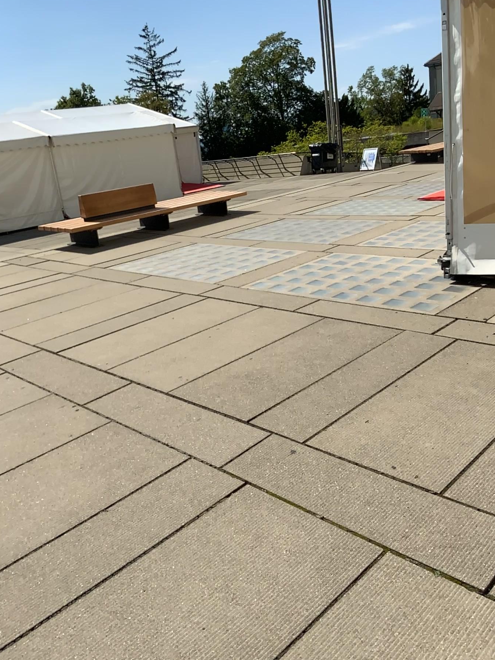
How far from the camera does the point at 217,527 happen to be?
246 cm

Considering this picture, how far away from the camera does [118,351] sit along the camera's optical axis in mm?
4715

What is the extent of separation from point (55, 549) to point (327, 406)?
1.61 m

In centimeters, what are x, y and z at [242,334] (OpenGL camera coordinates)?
(-4, -4, -472)

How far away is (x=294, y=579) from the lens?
212cm

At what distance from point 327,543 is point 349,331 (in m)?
2.38

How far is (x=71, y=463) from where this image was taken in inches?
122

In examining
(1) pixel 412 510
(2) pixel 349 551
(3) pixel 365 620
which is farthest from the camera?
(1) pixel 412 510

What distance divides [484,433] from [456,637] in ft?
4.06

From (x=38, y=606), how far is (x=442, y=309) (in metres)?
3.63

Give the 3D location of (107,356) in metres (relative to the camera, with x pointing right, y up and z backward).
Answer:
(-1.10, -0.21, -4.62)

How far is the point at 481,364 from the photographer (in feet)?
11.9

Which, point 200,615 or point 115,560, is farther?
point 115,560

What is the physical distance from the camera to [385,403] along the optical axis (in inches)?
130

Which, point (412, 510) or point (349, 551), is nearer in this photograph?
point (349, 551)

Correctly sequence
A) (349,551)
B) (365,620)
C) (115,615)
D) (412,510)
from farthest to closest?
(412,510) → (349,551) → (115,615) → (365,620)

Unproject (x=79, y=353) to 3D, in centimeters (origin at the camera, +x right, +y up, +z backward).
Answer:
(-135, -19, -476)

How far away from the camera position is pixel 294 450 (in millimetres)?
2951

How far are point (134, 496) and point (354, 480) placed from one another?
101 centimetres

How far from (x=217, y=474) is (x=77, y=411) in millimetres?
1300

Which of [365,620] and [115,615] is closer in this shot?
[365,620]

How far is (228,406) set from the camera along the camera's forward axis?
3.49 meters

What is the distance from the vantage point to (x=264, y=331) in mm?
4720
